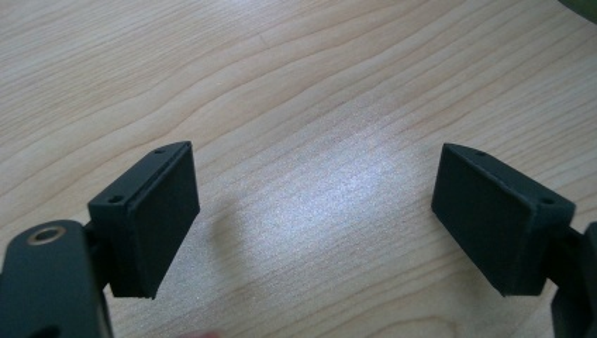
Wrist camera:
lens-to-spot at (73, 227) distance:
0.063 m
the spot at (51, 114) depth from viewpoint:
0.140 m
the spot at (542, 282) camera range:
0.065 m
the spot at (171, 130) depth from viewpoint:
0.130 m
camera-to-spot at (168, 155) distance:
0.081 m
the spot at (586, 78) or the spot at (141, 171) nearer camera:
The spot at (141, 171)
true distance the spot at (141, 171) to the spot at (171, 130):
0.062 m
